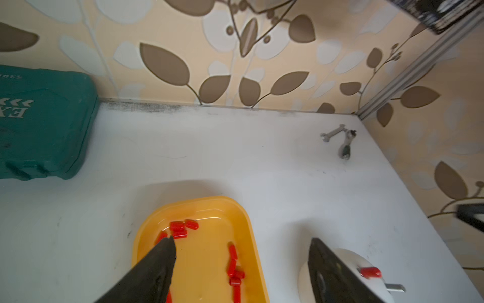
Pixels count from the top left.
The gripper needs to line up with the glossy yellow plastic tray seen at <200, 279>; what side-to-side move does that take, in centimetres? 6.5 cm to the left
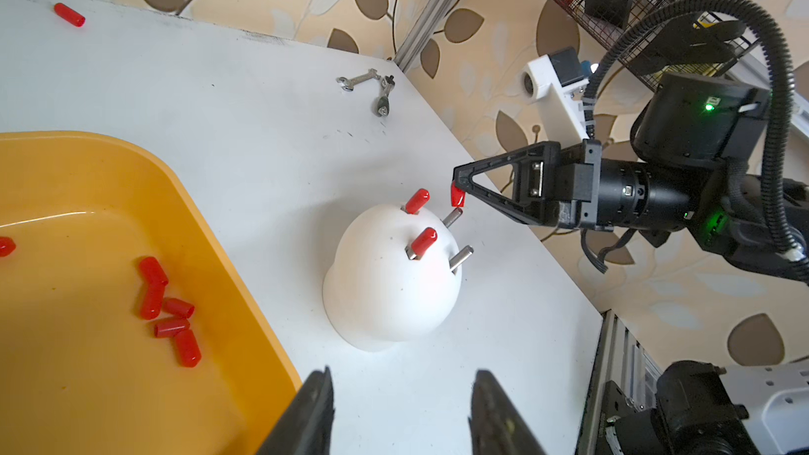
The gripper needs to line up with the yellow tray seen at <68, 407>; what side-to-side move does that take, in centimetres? 18.5 cm to the left
